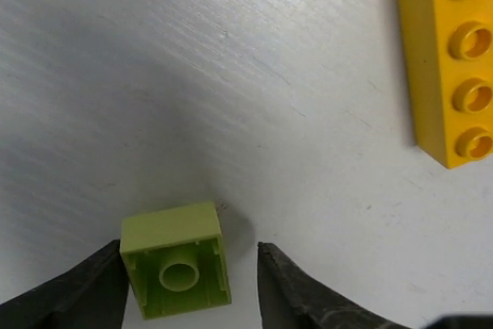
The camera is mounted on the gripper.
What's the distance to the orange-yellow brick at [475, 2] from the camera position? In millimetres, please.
104mm
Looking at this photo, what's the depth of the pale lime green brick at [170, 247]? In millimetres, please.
139mm
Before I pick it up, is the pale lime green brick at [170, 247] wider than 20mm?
yes
